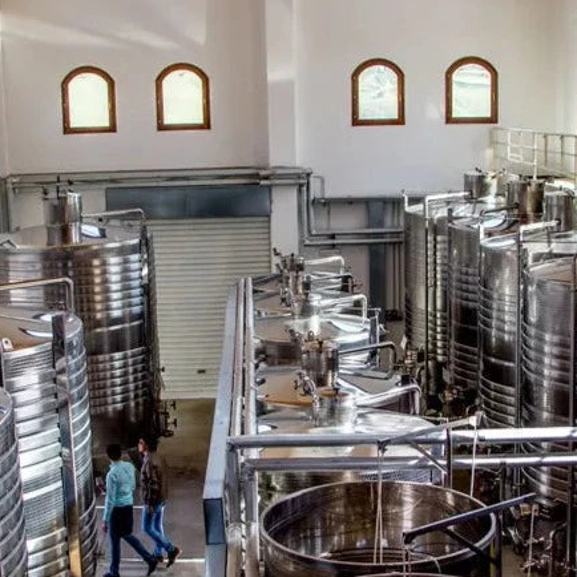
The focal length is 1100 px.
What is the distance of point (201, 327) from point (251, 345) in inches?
360

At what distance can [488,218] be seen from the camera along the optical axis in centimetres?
1130

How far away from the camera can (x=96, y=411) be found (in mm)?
11620

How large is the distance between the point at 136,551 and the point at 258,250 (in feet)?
24.7

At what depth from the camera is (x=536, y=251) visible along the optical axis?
903 centimetres

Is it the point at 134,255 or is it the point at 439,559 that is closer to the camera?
the point at 439,559

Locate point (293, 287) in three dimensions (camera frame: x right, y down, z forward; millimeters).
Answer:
(44, -7, 10268)

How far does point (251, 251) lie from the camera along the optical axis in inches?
647

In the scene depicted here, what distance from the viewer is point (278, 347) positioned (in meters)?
8.61

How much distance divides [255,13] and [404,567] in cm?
1338

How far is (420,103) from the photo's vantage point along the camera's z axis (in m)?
16.5

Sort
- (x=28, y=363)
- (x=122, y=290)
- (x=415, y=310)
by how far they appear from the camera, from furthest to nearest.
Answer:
(x=415, y=310) > (x=122, y=290) > (x=28, y=363)

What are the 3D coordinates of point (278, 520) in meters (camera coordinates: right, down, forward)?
(-0.04, 0.91, 4.33)

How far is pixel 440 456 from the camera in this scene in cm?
481

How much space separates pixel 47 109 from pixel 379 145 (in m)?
5.00

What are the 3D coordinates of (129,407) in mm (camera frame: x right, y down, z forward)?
(-1716, 1285, 11888)

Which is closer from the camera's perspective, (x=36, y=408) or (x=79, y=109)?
(x=36, y=408)

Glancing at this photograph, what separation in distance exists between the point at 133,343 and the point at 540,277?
17.3 feet

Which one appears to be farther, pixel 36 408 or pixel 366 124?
pixel 366 124

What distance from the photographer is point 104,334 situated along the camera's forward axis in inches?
454

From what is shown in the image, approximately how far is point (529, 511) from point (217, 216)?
8660mm

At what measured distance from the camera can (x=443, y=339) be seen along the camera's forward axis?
42.1 ft

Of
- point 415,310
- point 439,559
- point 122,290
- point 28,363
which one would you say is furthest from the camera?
point 415,310
